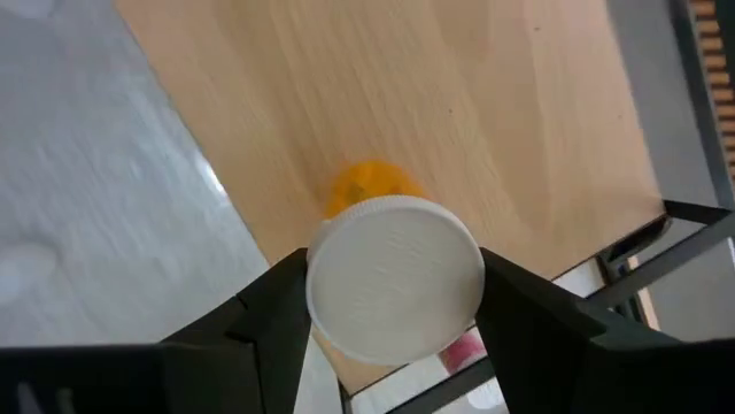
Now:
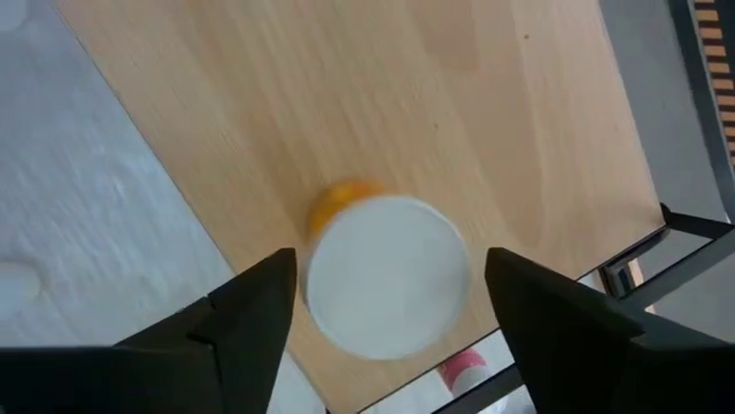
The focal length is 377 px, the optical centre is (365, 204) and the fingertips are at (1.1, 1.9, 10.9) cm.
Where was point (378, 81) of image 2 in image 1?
[399, 66]
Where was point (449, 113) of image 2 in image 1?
[464, 99]
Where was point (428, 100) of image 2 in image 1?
[445, 86]
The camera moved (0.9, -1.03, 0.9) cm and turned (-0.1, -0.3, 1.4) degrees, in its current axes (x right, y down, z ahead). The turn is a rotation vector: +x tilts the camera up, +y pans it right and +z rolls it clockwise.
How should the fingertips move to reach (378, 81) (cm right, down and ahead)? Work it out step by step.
Match in image 1: (399, 66)
Lens distortion: small
Without the rotation = (399, 66) rotated by (0.1, 0.3, -1.4) degrees = (398, 64)
Parallax in x = 398 − 378 = 20 px
Pixels from centre = 398 − 365 = 33 px
Depth = (focal length × move right − pixels from centre × move ahead) ÷ parallax = (377 × 0.9 − 33 × 0.9) ÷ 20 = (339.3 − 29.7) ÷ 20 = 309.6 ÷ 20 = 15.5 cm
Right of the camera = (x − centre x) × depth ÷ focal length = (378 − 365) × 15.5 ÷ 377 = 0.5 cm
Down from the camera = (y − centre y) × depth ÷ focal length = (81 − 204) × 15.5 ÷ 377 = -5.1 cm
From the fingertips = (right, down, depth) − fingertips = (0.5, -5.1, 15.5) − (1.1, 1.9, 10.9) = (-0.6, -7.0, 4.6) cm
Is that point where the fingertips would close? no
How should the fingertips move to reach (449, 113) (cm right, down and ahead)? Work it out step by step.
Match in image 1: (464, 99)
Lens distortion: small
Without the rotation = (464, 99) rotated by (0.1, 0.3, -1.4) degrees = (464, 96)
Parallax in y = 96 − 113 = -17 px
Pixels from centre = 96 − 204 = -108 px
Depth = (focal length × move down − pixels from centre × move ahead) ÷ parallax = (377 × (-1.03) − (-108) × 0.9) ÷ (-17) = (-388.31 − (-97.2)) ÷ (-17) = -291.11 ÷ (-17) = 17.1 cm
Right of the camera = (x − centre x) × depth ÷ focal length = (449 − 365) × 17.1 ÷ 377 = 3.8 cm
Down from the camera = (y − centre y) × depth ÷ focal length = (113 − 204) × 17.1 ÷ 377 = -4.1 cm
From the fingertips = (right, down, depth) − fingertips = (3.8, -4.1, 17.1) − (1.1, 1.9, 10.9) = (2.7, -6.0, 6.2) cm
Is that point where the fingertips would close? no
